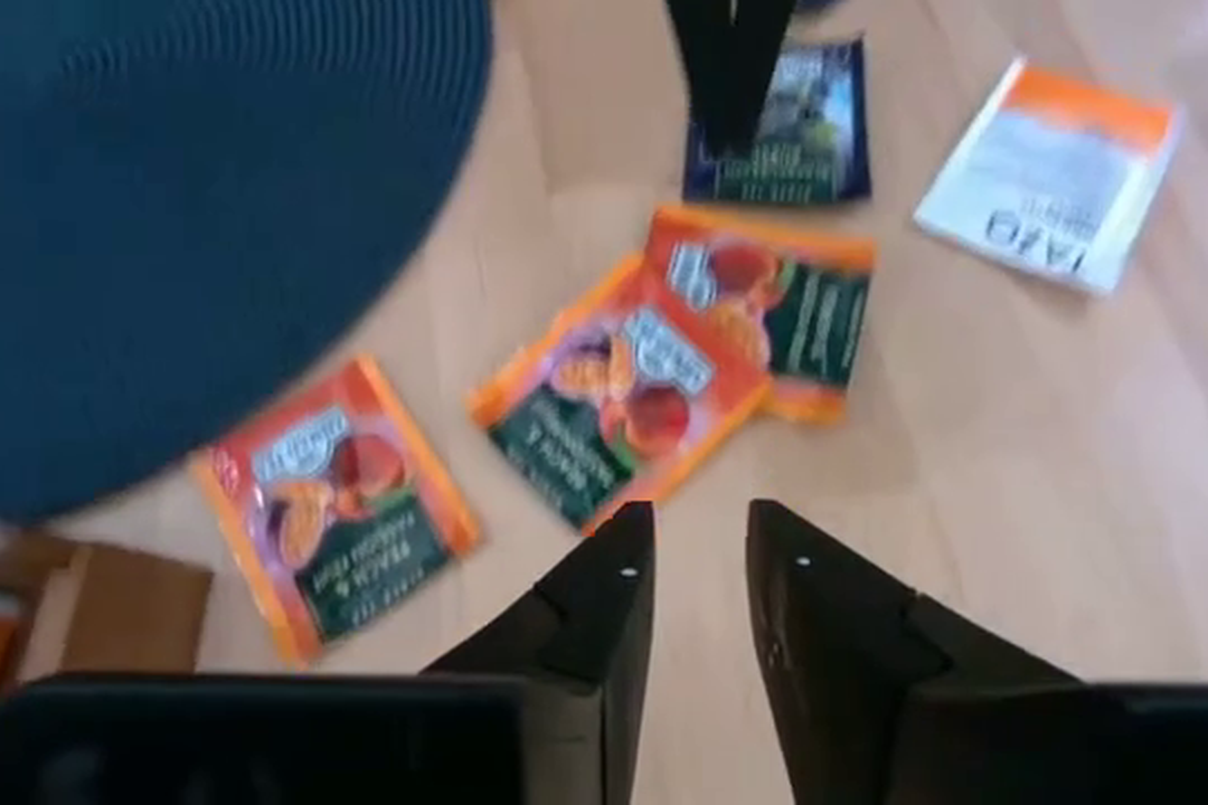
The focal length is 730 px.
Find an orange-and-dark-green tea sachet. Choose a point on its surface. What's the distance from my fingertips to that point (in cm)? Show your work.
Where the fingertips would meet: at (704, 535), depth ≈ 11.0 cm
Orange-and-dark-green tea sachet: at (614, 403), depth ≈ 22.8 cm
Ahead = object depth − fingertip depth = 22.8 − 11.0 = 11.8 cm
Right of the fingertips ≈ -1.7 cm
Down from the fingertips ≈ -2.1 cm
Total distance = √(ahead² + right² + down²) = √(11.8² + (-1.7)² + (-2.1)²) = 12.1 cm
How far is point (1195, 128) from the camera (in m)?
0.255
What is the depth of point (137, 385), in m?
0.240
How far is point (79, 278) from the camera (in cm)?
25.7
